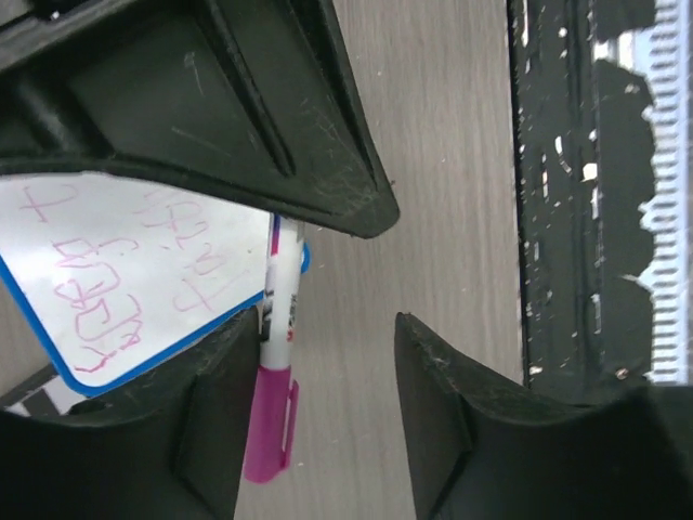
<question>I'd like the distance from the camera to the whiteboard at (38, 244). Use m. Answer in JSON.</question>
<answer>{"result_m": 0.289}</answer>
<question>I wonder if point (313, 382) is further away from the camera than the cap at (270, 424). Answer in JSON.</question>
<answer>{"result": true}</answer>
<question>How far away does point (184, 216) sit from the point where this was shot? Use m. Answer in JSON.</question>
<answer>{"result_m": 0.354}</answer>
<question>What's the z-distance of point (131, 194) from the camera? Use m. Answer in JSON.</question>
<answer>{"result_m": 0.333}</answer>
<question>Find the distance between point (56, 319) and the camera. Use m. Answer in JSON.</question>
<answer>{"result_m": 0.284}</answer>
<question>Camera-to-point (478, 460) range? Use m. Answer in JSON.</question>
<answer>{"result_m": 0.064}</answer>
